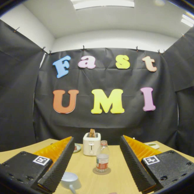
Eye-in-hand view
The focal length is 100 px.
Q: Could you tell me how far apart the point at [98, 50] and the point at [105, 105] really are? Use a full sentence.
A: Measured in 3D, the distance from the point at [98, 50] to the point at [105, 105] is 94.9 cm.
Q: Estimate the distance from the camera to the point at [110, 29]. Use a full sentence.
A: The point at [110, 29] sits 161.4 cm from the camera.
Q: So how far away from us is the point at [82, 110] in this picture? Use a full sentence.
A: From where the picture was taken, the point at [82, 110] is about 101.0 cm away.
Q: From the viewpoint of this shot, is the point at [116, 163] under 71 cm away?
A: Yes.
Q: The point at [68, 106] from the point at [154, 54], distance? Use a full sentence.
A: The vector from the point at [68, 106] to the point at [154, 54] has a length of 152.1 cm.
Q: Compare the point at [98, 50] with the point at [68, 106]: which one is closer to the camera? Use a full sentence.
A: Of the two, the point at [98, 50] and the point at [68, 106], the one nearest the camera is the point at [68, 106].
Q: Report the depth value at the point at [105, 105]. Use a full sentence.
A: The point at [105, 105] appears at a camera distance of 99.9 cm.
Q: How far back from the lens is the point at [154, 54]? Use a full sentence.
A: The distance between the lens and the point at [154, 54] is 117.2 cm.
